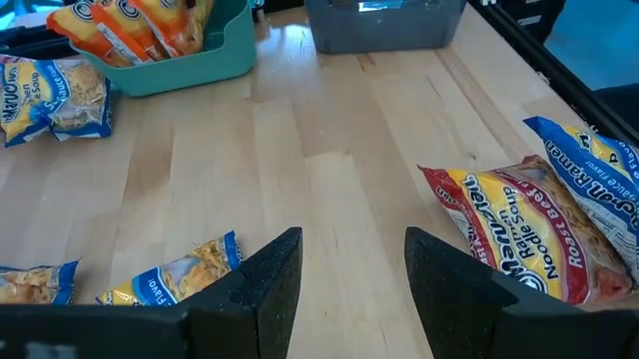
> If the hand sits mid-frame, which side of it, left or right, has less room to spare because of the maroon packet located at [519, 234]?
Right.
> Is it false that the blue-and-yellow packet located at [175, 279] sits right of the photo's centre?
Yes.
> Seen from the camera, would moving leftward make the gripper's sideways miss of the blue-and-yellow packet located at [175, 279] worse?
No.
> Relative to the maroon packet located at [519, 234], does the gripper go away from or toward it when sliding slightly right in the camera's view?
Toward.
